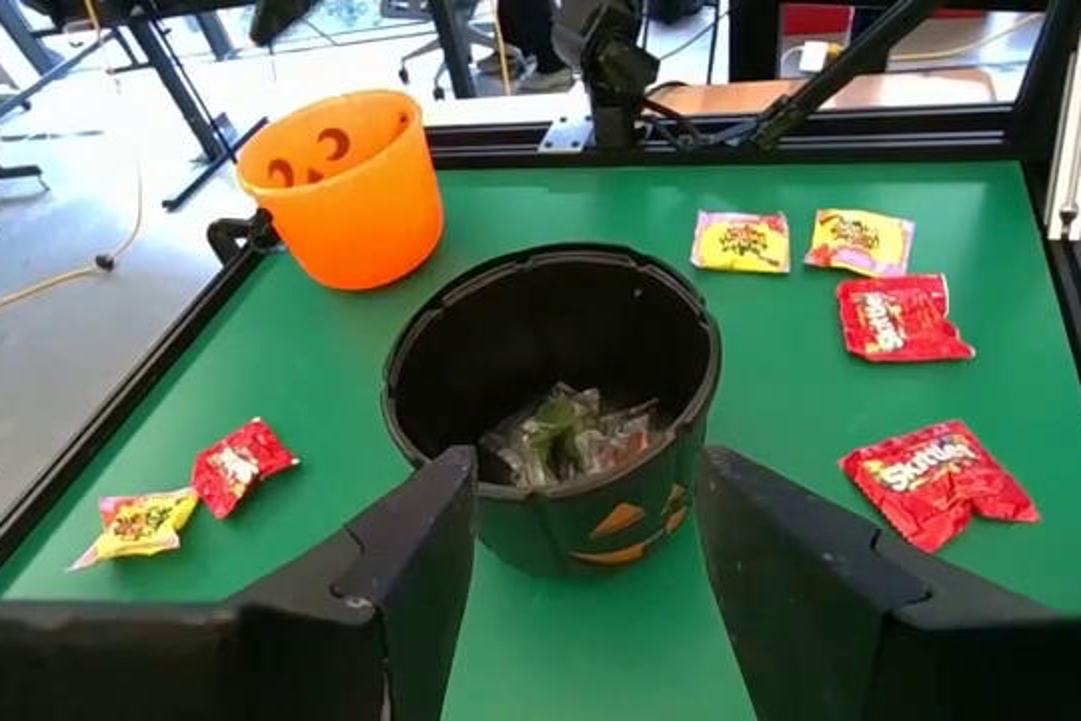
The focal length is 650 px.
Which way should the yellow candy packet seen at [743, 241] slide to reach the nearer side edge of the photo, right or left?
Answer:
right
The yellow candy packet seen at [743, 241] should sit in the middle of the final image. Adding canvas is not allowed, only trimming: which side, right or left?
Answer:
left
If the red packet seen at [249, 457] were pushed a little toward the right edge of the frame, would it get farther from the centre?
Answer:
no
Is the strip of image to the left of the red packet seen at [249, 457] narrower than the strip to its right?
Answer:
yes
